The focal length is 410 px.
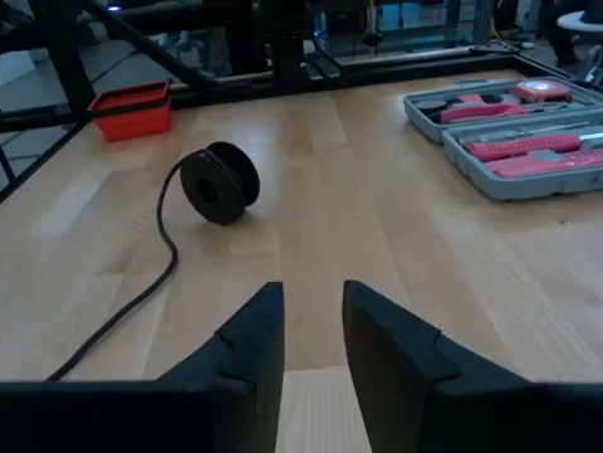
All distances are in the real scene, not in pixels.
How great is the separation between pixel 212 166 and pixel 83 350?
0.172 metres

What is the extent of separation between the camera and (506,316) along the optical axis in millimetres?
263

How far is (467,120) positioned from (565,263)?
24.2 cm

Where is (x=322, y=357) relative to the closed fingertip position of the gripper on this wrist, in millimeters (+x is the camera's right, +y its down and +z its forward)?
(8, 60, 137)

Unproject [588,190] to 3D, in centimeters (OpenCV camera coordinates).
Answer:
(25.0, -3.1, 36.9)

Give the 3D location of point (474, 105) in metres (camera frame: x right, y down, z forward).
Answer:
(0.211, -0.149, 0.512)

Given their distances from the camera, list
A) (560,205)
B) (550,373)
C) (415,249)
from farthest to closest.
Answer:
(560,205)
(415,249)
(550,373)

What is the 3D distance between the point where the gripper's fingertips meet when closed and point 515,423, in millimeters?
69

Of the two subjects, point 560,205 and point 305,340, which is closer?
point 305,340

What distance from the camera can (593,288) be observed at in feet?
0.905

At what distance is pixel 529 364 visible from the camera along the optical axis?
0.763 feet

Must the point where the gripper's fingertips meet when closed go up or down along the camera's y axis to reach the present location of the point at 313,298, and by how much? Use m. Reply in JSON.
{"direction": "down", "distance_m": 0.032}

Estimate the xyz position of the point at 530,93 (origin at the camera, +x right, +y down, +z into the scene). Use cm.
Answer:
(28.1, -16.3, 51.6)

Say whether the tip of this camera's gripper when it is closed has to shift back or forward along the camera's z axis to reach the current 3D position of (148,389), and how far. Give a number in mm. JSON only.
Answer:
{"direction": "back", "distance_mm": 76}

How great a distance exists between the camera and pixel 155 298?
0.301 meters

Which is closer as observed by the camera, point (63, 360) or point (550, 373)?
point (550, 373)

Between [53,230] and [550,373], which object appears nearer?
[550,373]

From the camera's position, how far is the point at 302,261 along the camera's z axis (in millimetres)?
324

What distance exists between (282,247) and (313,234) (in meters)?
0.031

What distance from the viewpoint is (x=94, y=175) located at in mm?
500

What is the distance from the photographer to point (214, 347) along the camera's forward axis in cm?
6.7

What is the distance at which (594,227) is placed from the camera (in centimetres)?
32.9

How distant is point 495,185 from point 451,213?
1.65 inches

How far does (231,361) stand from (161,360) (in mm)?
215

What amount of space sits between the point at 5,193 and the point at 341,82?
0.526 metres

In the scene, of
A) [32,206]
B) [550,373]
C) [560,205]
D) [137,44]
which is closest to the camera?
[550,373]

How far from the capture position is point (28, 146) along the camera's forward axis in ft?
2.361
